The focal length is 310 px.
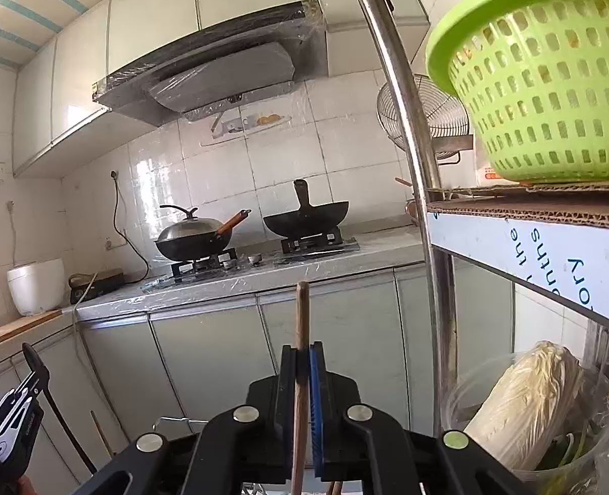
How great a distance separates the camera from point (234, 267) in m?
1.007

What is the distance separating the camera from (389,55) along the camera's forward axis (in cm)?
33.3

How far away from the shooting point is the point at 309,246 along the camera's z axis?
110.4cm

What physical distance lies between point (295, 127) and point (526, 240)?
52.68 inches

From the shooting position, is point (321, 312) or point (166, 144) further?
point (166, 144)

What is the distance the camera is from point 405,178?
1.328 metres

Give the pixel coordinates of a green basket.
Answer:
(572, 85)

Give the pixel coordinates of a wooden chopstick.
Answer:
(300, 384)

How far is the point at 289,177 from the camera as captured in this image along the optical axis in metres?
1.388

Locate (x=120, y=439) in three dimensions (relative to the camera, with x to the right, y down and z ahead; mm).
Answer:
(-793, 800, 973)

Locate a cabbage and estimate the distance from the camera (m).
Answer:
(523,401), 0.258 m

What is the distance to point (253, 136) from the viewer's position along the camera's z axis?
138.2 cm

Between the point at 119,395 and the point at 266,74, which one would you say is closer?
the point at 119,395

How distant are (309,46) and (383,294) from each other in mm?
976

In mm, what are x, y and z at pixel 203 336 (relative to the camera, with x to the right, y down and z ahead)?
(-315, 272, 907)

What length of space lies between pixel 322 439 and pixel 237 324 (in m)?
0.866

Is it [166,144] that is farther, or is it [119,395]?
[166,144]

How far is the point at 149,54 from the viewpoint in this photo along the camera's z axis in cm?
85.7

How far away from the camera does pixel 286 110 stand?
1.353 metres

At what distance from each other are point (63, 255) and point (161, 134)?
95.1cm
